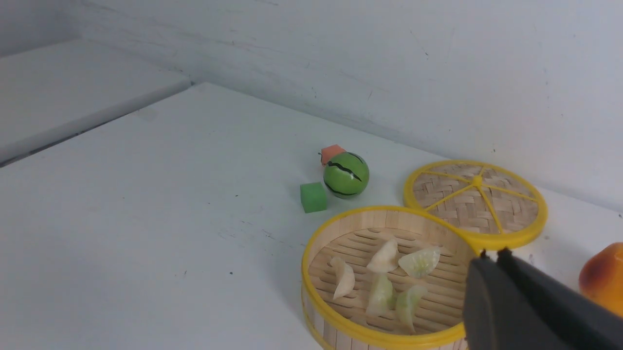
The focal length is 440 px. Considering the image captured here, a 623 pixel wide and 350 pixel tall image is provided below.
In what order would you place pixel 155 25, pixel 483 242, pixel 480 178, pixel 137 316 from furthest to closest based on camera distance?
pixel 155 25 → pixel 480 178 → pixel 483 242 → pixel 137 316

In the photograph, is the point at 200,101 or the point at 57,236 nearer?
the point at 57,236

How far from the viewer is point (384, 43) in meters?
0.821

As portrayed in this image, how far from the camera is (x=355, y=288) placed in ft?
1.786

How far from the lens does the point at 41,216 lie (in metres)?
0.718

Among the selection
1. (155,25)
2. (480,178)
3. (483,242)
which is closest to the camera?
(483,242)

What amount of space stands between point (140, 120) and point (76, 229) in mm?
377

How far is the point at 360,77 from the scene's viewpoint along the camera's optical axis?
89.0 centimetres

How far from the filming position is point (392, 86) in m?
0.857

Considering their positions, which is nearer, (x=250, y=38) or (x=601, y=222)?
(x=601, y=222)

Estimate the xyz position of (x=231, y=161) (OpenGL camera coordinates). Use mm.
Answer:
(-171, 41, -848)

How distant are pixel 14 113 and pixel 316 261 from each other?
33.20 inches

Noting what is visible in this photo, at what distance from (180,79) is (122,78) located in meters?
0.150

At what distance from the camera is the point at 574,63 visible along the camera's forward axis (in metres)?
0.656

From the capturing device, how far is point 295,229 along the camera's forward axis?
0.683m

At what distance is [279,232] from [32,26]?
131.5 centimetres

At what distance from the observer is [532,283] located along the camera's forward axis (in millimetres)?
95

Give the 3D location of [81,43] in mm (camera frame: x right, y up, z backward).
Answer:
(-765, 446, -1419)

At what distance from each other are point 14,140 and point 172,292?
56.8 centimetres

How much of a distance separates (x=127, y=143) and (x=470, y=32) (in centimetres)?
69.1

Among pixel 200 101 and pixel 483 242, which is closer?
pixel 483 242

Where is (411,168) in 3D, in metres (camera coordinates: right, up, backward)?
(0.168, 0.027, -0.821)

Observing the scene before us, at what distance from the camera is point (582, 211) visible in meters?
0.715
